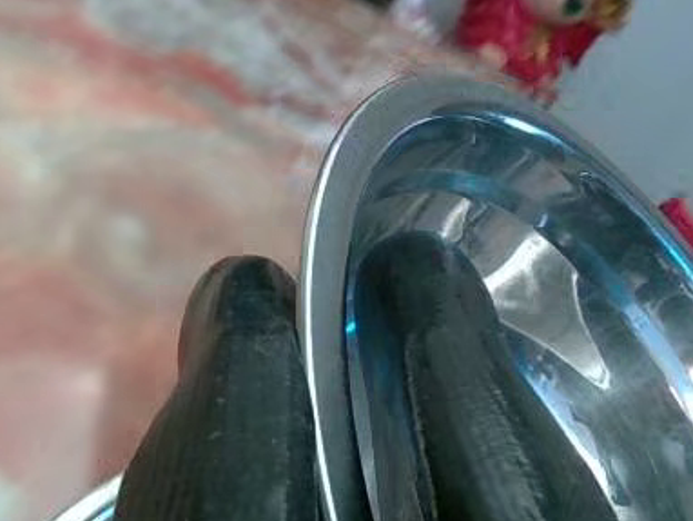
**Along the camera's viewing axis, how much farther is point (95, 411) than point (445, 167)?
a. 53 mm b. 78 mm**
b

**Please compute the straight-line distance between point (160, 311) and point (305, 423).
a. 218 mm b. 110 mm**
a

**Depth-wise, point (305, 423) or point (160, 311): which comes first?
a. point (160, 311) b. point (305, 423)**
b

